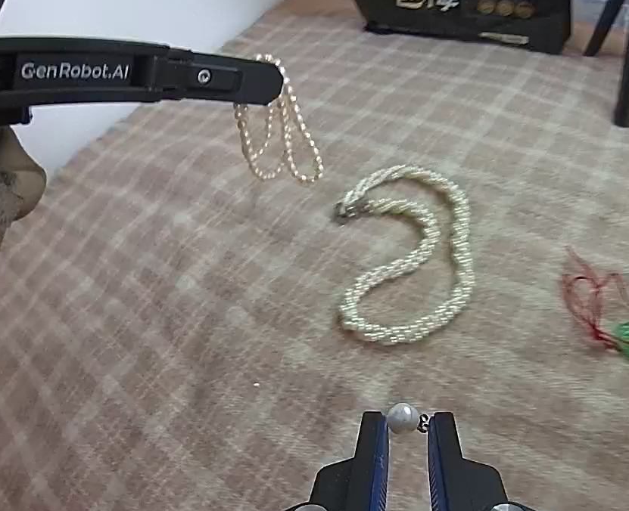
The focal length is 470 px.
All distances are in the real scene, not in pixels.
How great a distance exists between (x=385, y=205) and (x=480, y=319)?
3.85 inches

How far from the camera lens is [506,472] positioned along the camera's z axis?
6.21 inches

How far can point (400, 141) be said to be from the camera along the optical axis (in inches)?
12.67

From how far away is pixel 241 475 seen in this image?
192 millimetres

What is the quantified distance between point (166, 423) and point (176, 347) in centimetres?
4.5

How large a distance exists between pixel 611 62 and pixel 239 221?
0.37 meters

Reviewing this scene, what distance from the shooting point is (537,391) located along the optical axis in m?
0.18

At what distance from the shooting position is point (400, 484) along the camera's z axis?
16.9cm

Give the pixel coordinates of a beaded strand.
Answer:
(281,137)

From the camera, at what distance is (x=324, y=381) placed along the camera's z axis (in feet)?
0.69

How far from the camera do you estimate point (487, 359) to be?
0.19 metres

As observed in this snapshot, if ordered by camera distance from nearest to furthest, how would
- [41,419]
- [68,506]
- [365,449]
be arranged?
[365,449]
[68,506]
[41,419]

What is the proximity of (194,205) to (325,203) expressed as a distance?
0.10 metres

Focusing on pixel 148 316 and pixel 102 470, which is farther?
pixel 148 316

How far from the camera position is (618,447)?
14.8cm

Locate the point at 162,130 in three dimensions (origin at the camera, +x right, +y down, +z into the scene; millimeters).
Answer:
(-154, -124, 435)

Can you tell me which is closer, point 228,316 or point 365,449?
point 365,449

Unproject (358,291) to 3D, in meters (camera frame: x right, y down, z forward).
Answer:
(0.022, 0.018, 0.236)
